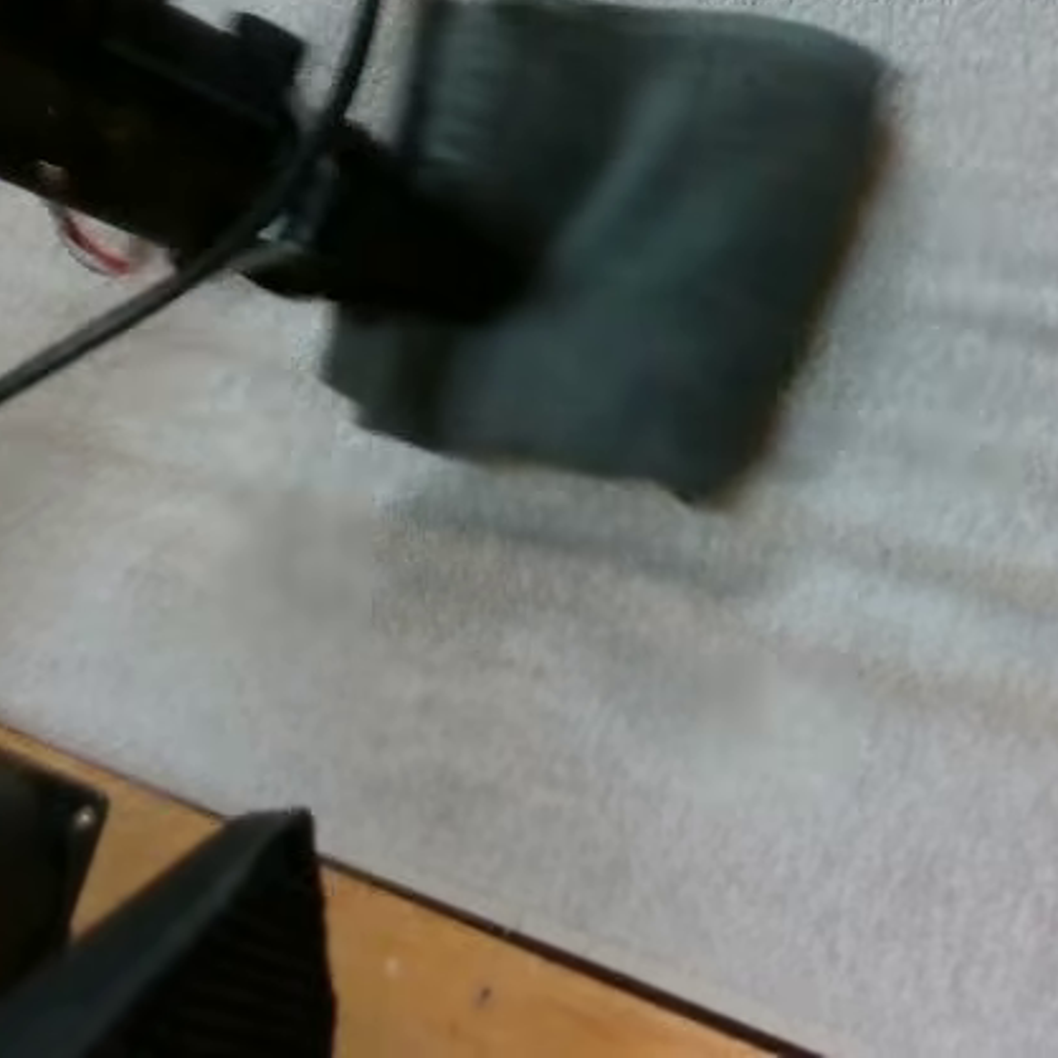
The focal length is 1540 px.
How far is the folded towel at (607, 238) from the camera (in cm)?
50.4
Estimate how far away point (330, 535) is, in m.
0.525
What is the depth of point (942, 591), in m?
0.421
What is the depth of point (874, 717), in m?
0.422
